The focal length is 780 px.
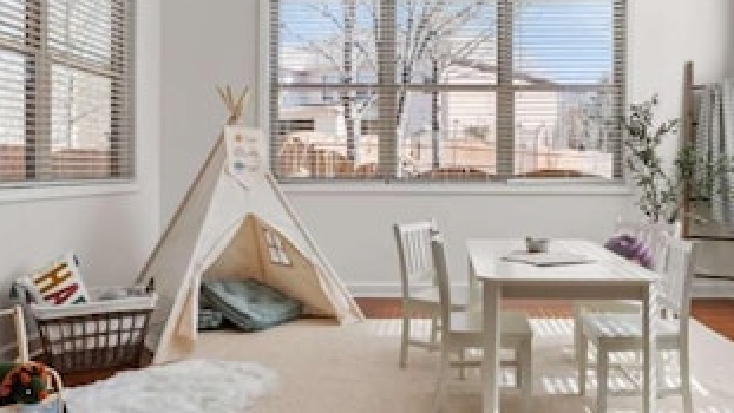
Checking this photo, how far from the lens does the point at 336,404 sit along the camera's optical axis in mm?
3247

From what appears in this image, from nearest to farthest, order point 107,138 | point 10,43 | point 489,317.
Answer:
point 489,317
point 10,43
point 107,138

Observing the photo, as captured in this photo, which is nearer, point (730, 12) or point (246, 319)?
point (246, 319)

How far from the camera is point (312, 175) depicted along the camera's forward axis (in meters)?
5.94

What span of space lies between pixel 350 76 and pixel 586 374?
3.18m

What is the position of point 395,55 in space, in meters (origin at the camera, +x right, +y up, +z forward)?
(0.22, 1.15, 5.85)

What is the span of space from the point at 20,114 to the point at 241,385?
1955 millimetres

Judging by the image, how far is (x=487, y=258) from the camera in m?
3.23

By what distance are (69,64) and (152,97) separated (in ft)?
3.78

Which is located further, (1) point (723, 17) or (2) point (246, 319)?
(1) point (723, 17)

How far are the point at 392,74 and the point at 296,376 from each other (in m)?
2.86

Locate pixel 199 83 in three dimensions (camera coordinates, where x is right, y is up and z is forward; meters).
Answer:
(-1.24, 0.93, 5.93)

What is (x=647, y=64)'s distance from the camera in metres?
5.65

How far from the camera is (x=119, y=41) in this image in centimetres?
537

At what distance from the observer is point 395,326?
4.75 metres

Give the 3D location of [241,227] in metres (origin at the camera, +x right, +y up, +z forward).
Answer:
(-0.77, -0.13, 4.91)

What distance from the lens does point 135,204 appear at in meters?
5.54

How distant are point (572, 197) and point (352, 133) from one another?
5.66 feet

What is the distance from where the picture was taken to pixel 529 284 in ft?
8.88

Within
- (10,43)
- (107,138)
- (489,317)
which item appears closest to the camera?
(489,317)

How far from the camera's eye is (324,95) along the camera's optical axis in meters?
5.89

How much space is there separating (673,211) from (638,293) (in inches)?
123

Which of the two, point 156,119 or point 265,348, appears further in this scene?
point 156,119
